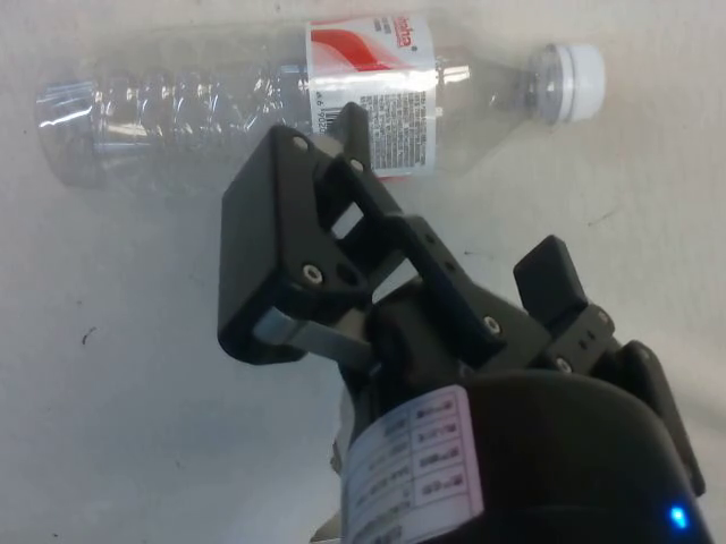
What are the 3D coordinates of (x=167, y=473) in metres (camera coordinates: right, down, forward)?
(-0.139, 0.132, 0.487)

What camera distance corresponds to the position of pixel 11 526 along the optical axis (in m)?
0.514

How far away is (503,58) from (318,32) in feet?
0.315

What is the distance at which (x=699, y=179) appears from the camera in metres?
0.367

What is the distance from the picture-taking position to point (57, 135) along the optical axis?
12.78 inches

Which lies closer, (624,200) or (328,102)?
(328,102)

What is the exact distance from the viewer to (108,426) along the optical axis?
0.455 metres

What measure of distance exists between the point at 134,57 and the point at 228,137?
0.064 m

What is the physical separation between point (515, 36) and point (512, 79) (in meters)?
0.032

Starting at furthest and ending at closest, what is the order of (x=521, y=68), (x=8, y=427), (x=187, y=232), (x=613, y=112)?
1. (x=8, y=427)
2. (x=187, y=232)
3. (x=613, y=112)
4. (x=521, y=68)

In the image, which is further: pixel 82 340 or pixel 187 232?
pixel 82 340

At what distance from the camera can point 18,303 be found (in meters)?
0.388

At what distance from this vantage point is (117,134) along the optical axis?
0.963 feet

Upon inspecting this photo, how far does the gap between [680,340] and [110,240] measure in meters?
0.346

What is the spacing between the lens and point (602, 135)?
0.347 metres

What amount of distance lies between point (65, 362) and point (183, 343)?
0.072 metres

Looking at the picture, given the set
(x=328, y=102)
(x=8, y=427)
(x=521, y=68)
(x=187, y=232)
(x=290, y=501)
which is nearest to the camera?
(x=328, y=102)

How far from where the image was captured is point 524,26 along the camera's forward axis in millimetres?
312

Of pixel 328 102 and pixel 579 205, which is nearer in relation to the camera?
pixel 328 102

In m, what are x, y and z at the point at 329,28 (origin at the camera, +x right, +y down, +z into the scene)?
(-0.014, -0.100, 0.272)

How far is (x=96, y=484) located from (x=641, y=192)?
40.4cm

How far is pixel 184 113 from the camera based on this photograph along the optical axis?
26.8 cm

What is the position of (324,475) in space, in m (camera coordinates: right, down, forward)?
(-0.029, 0.137, 0.497)
